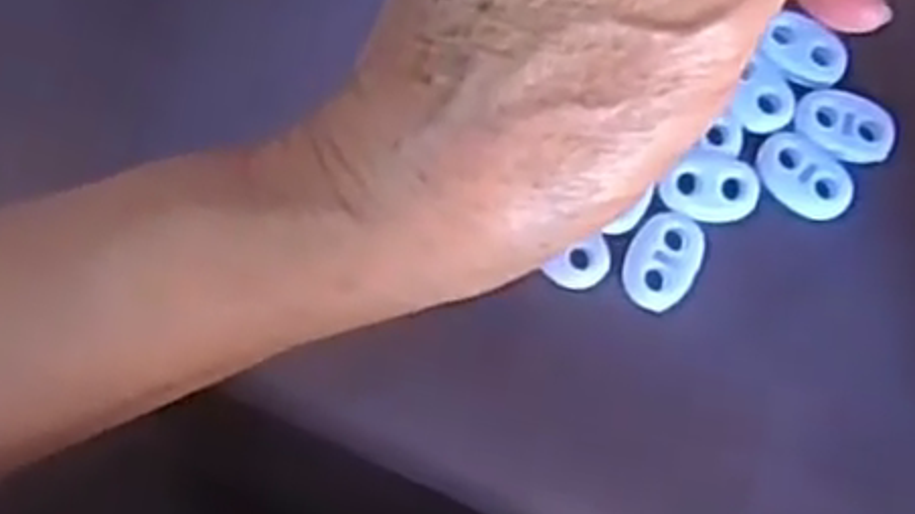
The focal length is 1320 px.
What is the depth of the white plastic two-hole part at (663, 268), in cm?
29.7
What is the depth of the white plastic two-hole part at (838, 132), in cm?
30.3
